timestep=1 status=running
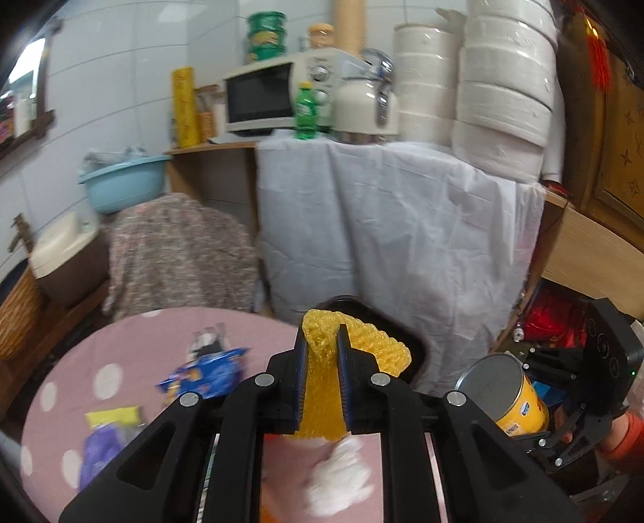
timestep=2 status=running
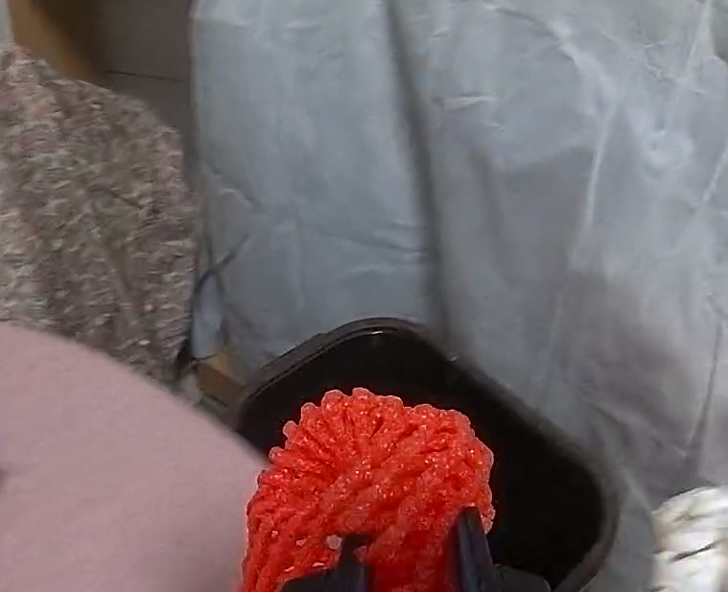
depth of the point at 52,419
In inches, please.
About 10.1 inches.
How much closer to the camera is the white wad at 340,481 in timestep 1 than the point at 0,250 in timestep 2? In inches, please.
18.4 inches.
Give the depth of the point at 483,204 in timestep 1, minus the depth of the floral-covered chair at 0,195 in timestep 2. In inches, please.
-8.3 inches.
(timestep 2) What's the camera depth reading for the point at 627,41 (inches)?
About 13.7 inches.
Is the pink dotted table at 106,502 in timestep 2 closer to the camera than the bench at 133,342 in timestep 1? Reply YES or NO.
YES.
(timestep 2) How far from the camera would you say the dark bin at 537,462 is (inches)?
About 17.7 inches.
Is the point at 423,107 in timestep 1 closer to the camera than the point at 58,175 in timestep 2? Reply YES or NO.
YES.
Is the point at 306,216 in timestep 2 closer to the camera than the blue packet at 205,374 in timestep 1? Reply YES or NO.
NO.
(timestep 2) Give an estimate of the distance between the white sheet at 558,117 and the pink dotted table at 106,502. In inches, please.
About 14.5 inches.
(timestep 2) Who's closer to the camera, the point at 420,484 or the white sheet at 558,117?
The point at 420,484.
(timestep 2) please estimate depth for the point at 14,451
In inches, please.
About 9.5 inches.
